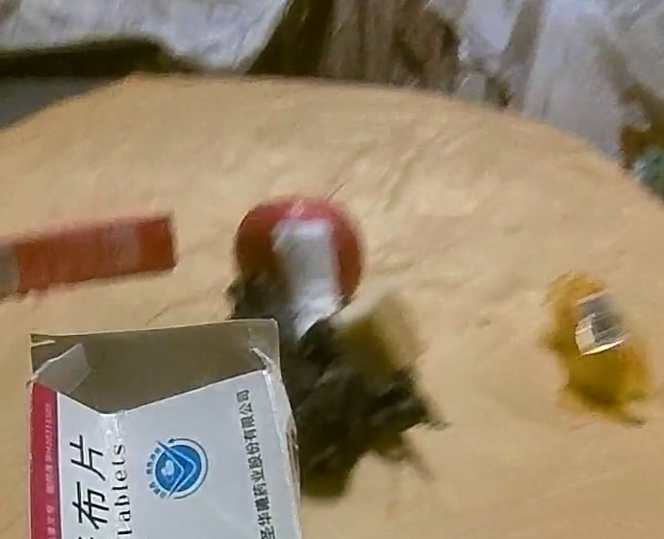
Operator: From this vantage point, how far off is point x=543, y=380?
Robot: about 0.336 m
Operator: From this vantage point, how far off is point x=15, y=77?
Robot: about 1.499 m
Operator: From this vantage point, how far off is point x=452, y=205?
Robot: about 0.622 m
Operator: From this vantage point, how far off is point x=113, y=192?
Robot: about 0.576 m
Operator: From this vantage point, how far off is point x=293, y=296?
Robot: about 0.296 m
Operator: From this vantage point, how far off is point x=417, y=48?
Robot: about 2.336 m
